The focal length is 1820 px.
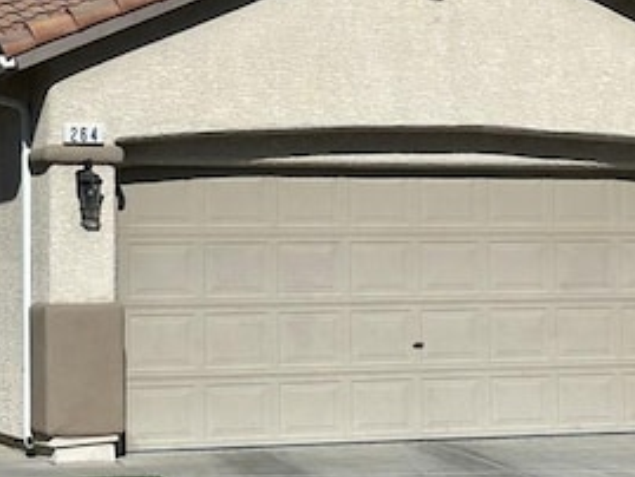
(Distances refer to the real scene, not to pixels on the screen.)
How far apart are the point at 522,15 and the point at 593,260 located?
221 cm

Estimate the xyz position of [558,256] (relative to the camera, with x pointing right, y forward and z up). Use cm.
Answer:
(203, 1552, -15)

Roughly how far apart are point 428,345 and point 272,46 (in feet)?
9.32

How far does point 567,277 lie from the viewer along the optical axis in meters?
15.6

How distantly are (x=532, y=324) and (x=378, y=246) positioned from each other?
151 cm

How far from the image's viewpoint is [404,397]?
49.6ft

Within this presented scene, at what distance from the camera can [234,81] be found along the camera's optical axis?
1430cm

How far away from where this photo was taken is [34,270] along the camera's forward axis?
557 inches

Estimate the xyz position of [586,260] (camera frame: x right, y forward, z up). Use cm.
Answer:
(229, 1562, -19)

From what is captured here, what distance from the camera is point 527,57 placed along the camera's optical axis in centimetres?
1510

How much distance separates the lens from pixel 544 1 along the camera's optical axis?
1512 cm

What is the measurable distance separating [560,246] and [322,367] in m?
2.34

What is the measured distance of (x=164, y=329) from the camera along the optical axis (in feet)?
47.3

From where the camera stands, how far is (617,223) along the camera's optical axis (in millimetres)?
15733

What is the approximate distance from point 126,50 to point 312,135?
5.59ft

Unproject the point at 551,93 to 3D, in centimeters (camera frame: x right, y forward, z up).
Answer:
(194, 1519, 121)

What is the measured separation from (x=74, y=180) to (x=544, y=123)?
3.97m

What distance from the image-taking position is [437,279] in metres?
15.2
